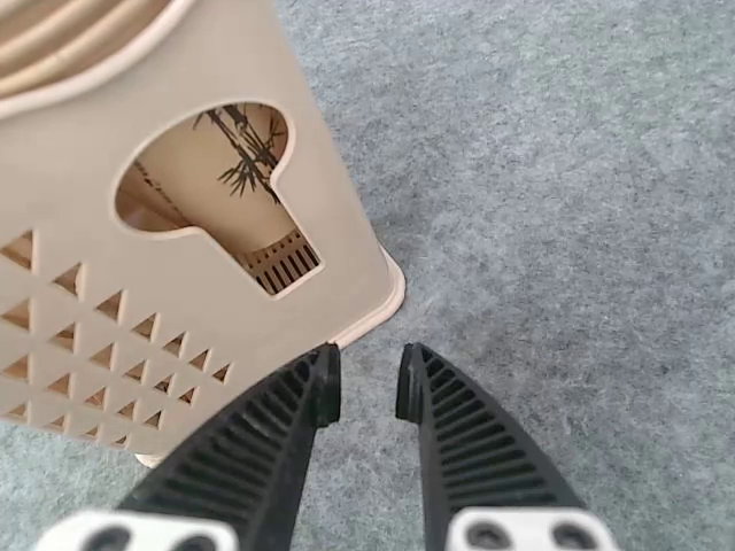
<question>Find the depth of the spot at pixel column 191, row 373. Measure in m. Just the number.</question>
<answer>0.190</answer>
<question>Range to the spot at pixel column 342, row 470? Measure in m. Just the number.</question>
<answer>0.204</answer>
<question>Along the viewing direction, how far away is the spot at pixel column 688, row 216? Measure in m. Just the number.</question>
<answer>0.217</answer>
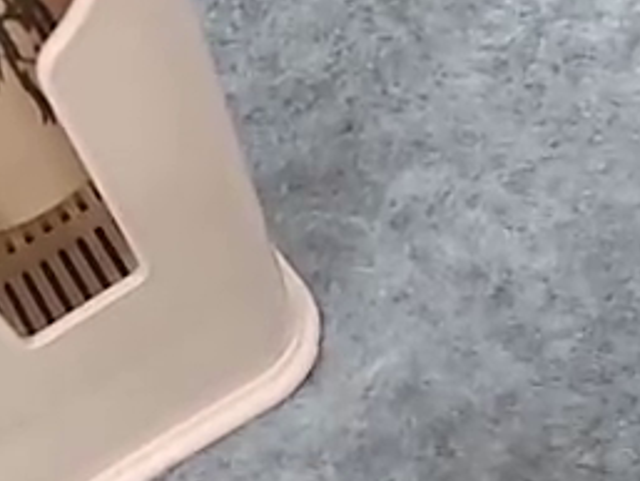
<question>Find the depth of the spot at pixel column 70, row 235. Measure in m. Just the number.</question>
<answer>0.177</answer>
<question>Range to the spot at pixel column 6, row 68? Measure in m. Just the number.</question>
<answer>0.141</answer>
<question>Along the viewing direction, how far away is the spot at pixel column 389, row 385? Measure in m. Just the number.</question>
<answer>0.218</answer>
